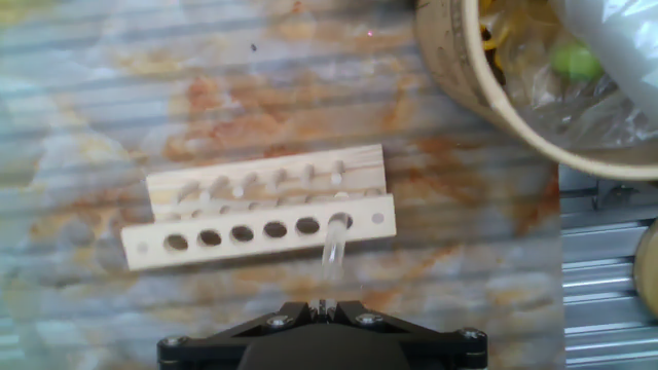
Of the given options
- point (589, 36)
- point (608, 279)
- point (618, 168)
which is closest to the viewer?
point (618, 168)

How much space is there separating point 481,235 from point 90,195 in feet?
1.337

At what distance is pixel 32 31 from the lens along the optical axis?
0.440 metres

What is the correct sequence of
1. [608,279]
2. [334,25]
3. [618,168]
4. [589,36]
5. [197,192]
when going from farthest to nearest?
[608,279] > [197,192] > [334,25] > [589,36] > [618,168]

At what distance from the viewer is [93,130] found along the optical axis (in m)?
0.463

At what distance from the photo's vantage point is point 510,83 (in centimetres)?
39.3

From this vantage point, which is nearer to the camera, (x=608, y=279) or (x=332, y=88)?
(x=332, y=88)

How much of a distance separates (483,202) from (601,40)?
0.243m

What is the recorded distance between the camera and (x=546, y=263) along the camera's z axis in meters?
0.496

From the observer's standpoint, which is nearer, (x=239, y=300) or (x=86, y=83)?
(x=86, y=83)

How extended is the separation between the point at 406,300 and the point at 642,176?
0.994ft

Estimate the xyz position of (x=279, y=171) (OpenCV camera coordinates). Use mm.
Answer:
(-52, -9, 453)

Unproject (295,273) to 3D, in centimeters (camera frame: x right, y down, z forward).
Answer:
(-3.9, 10.1, 50.1)

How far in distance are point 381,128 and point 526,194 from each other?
0.540 feet

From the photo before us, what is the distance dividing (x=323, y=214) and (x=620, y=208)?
316 mm

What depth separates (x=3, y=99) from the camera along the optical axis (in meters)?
0.456

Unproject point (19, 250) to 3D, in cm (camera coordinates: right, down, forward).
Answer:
(-33.3, 7.4, 49.5)

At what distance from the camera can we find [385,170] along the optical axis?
18.56 inches

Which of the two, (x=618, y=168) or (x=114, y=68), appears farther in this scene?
(x=114, y=68)

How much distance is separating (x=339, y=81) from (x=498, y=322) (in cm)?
31.3

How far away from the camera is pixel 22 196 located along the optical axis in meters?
0.481

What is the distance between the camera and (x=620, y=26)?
245 millimetres

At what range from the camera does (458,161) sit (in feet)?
1.541
